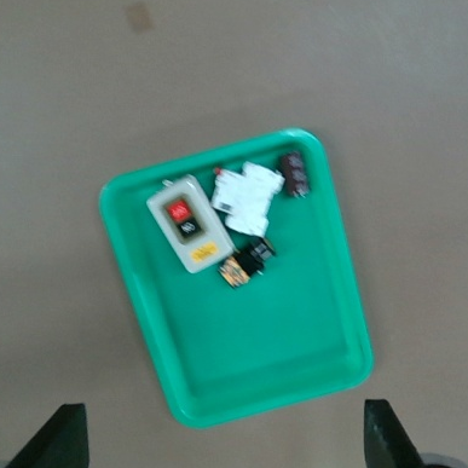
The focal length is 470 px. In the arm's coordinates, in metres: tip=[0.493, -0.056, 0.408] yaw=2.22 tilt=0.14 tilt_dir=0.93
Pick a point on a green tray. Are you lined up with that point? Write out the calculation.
Green tray: at (282, 340)
Where the gripper would land: (234, 214)
Error right in the picture ≈ 0.056 m
Error up in the picture ≈ -0.172 m
Picture right, in the arm's axes = (cos(yaw), sin(yaw)) = (cos(2.22), sin(2.22)) = (-0.605, 0.797)
Picture up, in the arm's axes = (-sin(yaw), cos(yaw)) = (-0.797, -0.605)
Move = error right · picture right + error up · picture up = 0.056 · (-0.605, 0.797) + (-0.172) · (-0.797, -0.605) = (0.103, 0.149) m
New position = tip + move = (0.493, -0.056) + (0.103, 0.149) = (0.596, 0.093) m
Distance to move = √(0.103² + 0.149²) = 0.181 m
Lined up (within 0.02 m)? 0.181 ≥ 0.02, so no
